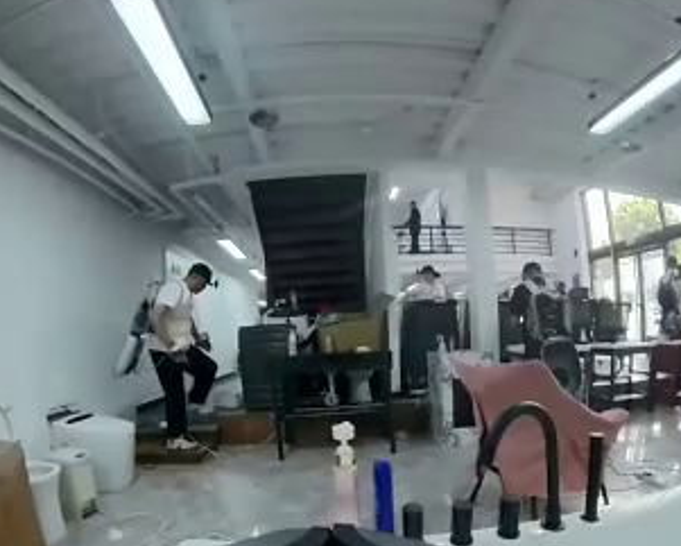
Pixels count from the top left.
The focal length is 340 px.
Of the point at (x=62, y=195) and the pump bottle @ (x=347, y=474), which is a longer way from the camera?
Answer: The point at (x=62, y=195)
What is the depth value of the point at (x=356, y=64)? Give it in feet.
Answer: 8.2 ft
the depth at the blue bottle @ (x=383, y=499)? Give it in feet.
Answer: 1.7 ft
